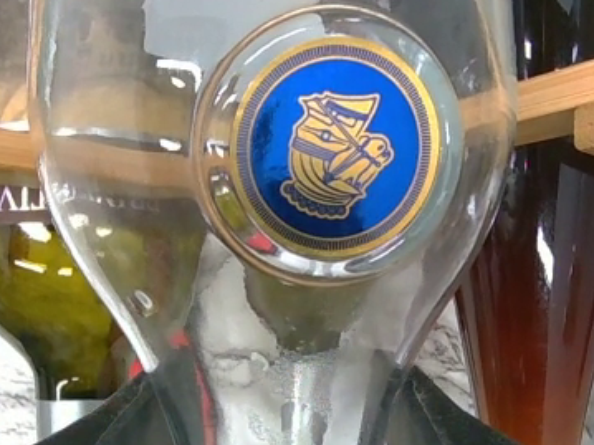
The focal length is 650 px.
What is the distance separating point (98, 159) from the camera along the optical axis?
95 millimetres

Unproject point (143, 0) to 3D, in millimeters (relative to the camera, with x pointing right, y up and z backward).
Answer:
(-21, 30, -93)

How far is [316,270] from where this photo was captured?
0.318 ft

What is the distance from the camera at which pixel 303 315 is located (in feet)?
0.326

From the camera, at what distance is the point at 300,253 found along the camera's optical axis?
3.77 inches

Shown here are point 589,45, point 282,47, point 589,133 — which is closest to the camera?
point 282,47

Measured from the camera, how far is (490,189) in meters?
0.105

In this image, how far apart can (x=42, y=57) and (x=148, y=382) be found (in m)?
0.060

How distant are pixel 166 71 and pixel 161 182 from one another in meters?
0.015

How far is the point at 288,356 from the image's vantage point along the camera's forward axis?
0.101 m

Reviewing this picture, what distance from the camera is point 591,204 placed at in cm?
19.3

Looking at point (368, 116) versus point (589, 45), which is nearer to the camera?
point (368, 116)

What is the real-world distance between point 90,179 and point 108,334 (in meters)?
0.114

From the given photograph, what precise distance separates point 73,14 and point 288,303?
5.2cm

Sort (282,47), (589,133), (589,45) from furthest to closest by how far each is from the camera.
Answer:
1. (589,45)
2. (589,133)
3. (282,47)

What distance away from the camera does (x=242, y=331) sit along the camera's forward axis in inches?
3.92

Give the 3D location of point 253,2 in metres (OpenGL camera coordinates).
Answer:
(-0.006, 0.030, -0.091)

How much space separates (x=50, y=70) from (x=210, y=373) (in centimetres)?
5.1

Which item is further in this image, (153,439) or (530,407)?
(530,407)

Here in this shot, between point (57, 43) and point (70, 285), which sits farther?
point (70, 285)

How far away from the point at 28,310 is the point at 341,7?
0.147 metres

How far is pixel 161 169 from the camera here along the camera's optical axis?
0.305 feet

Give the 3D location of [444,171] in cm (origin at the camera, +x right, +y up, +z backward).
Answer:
(2.2, 0.8, -9.8)
